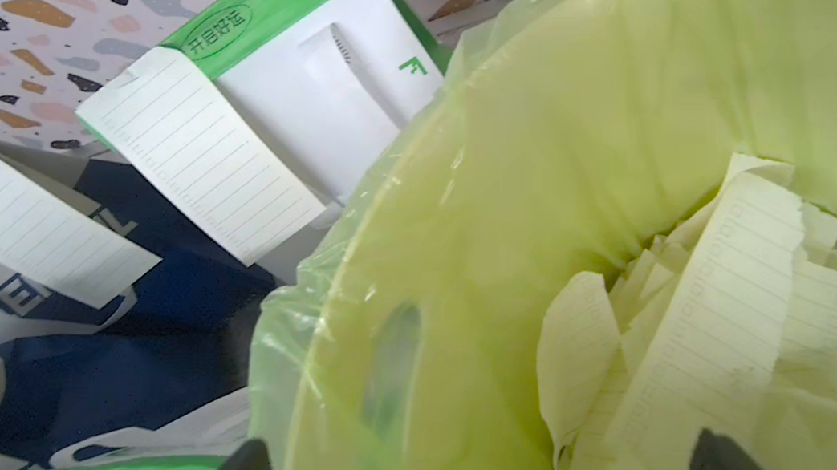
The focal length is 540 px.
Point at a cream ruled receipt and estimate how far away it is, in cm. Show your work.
Location: (159, 114)
Edges: (165, 194), (241, 118)
Size in the image = √((241 − 165)² + (194 − 118)²) = 107 px
Real size ≈ 6.8 cm
Depth = focal length × real size ÷ size in the image = 540 × 6.8 ÷ 107 = 34.3 cm
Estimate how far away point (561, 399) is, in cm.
25.8
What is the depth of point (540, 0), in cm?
16.6
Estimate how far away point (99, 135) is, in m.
0.323
